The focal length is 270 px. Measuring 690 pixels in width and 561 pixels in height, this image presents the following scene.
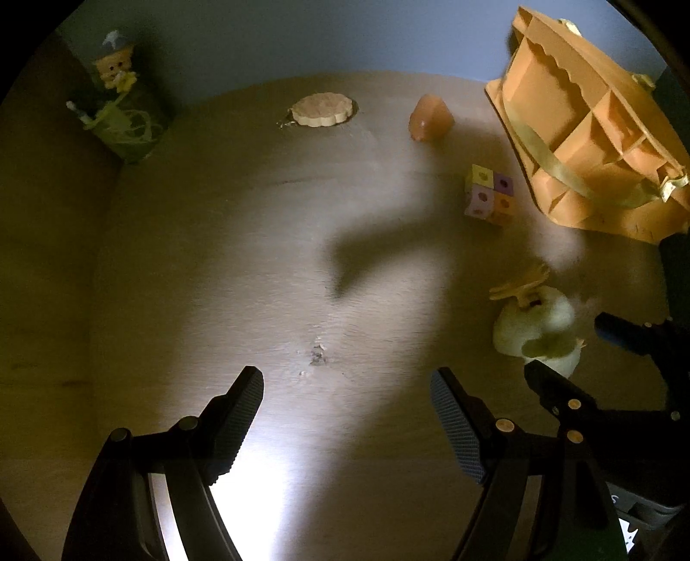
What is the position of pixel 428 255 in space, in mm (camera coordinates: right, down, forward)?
(65, -28, 188)

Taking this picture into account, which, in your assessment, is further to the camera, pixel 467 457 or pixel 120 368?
pixel 120 368

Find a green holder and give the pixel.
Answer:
(121, 112)

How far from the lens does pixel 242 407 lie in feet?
0.279

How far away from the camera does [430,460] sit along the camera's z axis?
16.4cm

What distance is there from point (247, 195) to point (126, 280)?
0.156 meters

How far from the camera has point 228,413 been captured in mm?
76

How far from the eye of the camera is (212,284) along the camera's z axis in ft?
0.646

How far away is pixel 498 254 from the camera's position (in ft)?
0.607

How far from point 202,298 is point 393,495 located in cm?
22.1

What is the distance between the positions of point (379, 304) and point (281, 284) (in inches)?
2.86

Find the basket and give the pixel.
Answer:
[591, 143]

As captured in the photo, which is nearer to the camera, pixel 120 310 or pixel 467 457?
pixel 467 457

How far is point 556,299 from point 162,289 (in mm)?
309

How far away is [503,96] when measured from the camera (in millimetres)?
174

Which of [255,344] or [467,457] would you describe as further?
[255,344]

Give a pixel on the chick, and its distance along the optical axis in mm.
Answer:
(534, 328), 137 mm

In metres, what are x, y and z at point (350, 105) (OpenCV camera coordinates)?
(0.009, -0.179, 0.207)

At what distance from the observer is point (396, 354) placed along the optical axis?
180 millimetres

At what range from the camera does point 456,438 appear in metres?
0.077

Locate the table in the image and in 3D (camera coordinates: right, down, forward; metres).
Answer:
(215,259), at (-0.103, -0.027, 0.200)
